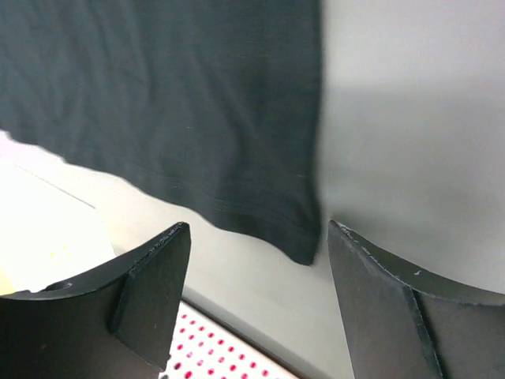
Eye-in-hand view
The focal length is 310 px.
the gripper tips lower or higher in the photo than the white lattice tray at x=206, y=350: higher
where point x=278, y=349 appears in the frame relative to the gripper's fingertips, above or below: below
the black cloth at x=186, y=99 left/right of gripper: left
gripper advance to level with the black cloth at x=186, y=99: 6.3 centimetres
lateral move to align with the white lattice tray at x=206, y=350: 4.1 centimetres left
